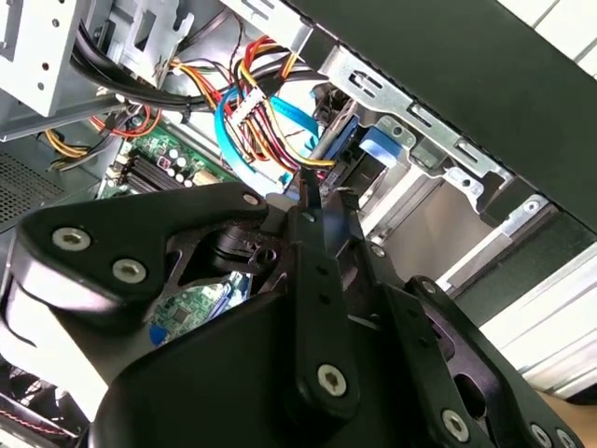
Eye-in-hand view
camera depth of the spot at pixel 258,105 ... 147 mm
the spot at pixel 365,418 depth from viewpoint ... 68 mm
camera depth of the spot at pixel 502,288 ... 154 mm
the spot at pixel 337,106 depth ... 274 mm
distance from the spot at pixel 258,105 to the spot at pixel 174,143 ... 209 mm
